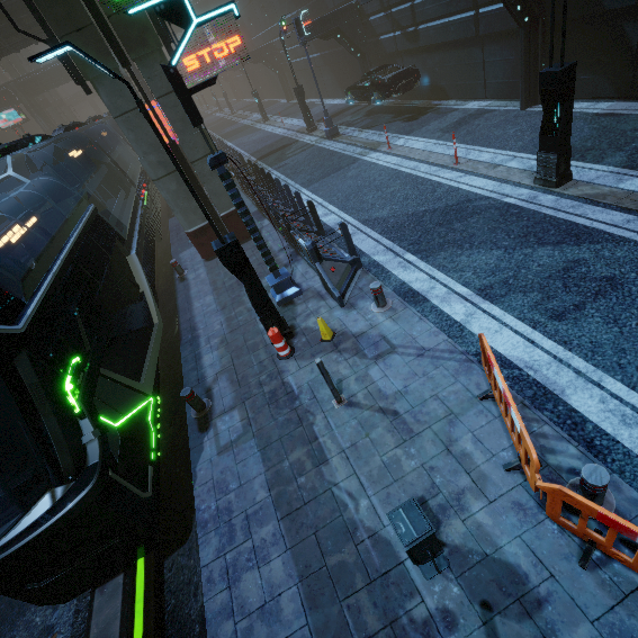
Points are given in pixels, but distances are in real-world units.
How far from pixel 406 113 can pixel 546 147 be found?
11963mm

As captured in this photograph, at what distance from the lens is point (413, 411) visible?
5.47 meters

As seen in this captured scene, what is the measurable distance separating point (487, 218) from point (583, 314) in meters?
3.80

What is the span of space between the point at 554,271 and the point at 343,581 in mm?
6164

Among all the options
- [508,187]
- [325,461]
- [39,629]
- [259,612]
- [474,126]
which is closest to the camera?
[259,612]

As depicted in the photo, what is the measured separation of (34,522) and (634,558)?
6.15 m

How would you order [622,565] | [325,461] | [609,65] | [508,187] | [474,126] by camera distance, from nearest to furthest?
[622,565] → [325,461] → [508,187] → [609,65] → [474,126]

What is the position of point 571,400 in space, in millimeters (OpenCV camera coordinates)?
(3392, 1092, 4729)

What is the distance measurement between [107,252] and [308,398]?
232 inches

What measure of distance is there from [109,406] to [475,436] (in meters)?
5.63

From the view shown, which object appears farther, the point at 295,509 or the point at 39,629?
the point at 39,629

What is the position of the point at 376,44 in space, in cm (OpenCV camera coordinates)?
(321, -1520, 2015)

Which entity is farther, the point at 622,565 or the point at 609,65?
the point at 609,65

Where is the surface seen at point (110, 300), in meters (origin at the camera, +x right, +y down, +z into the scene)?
(-4.20, -0.36, 7.41)

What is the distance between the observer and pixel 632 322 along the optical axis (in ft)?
17.2

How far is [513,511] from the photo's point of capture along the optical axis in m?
4.03

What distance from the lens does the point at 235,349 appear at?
8.36m

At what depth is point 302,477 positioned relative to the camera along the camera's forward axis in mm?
5327

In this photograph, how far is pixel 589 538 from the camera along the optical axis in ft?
11.1

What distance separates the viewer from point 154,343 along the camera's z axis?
8625 mm

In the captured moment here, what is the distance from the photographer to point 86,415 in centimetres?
460

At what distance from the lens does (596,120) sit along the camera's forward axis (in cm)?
1038

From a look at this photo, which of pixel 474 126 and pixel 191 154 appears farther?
pixel 474 126
